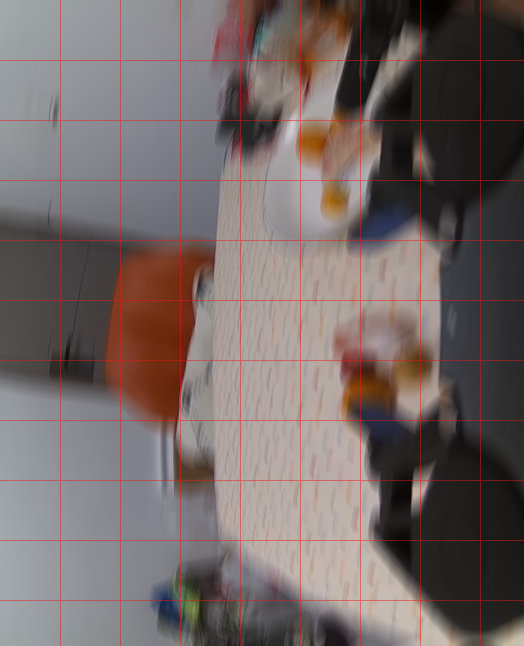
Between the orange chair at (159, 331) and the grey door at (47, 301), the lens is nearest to the orange chair.
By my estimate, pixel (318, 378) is 318 mm from the camera.
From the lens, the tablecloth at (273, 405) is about 380 mm away.
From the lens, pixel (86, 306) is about 1560 mm away.
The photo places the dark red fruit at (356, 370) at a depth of 248 mm.
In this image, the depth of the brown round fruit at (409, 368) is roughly 203 mm.
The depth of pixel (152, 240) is 1807 mm.
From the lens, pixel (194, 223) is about 1678 mm away.
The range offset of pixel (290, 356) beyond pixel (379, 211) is 258 mm.
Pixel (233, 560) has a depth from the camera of 1169 mm.
